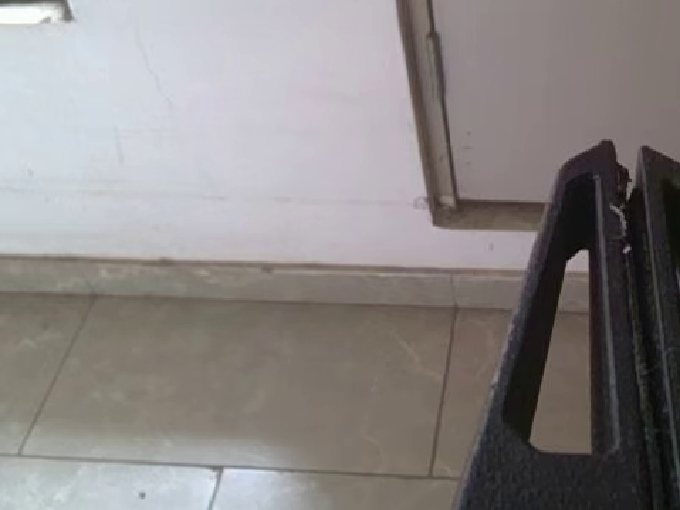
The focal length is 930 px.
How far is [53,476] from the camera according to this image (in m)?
1.42

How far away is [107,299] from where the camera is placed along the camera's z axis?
5.303 feet

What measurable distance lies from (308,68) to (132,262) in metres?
0.53

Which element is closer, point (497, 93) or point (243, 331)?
point (497, 93)

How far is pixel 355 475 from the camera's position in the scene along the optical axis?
1318mm

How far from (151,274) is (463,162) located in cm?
55.5

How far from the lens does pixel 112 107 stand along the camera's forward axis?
4.306 ft

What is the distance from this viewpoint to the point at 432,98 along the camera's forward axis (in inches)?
47.63

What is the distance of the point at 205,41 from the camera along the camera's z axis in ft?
3.90

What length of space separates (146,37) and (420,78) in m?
0.34

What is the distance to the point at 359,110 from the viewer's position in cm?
121.6

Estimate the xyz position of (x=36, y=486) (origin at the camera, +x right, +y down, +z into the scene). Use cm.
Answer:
(-40.9, 32.0, 141.8)

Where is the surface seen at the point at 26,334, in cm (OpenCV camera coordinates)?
(-47.9, 12.2, 160.2)

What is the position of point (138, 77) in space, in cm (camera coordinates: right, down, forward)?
(-25.0, -23.0, 126.1)

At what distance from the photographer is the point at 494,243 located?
1.35 meters

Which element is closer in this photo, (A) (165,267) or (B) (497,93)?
(B) (497,93)

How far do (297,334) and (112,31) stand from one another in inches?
20.98

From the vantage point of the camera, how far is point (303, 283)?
1.50m

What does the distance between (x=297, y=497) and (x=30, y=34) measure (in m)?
0.69

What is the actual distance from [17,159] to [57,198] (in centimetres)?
8.1
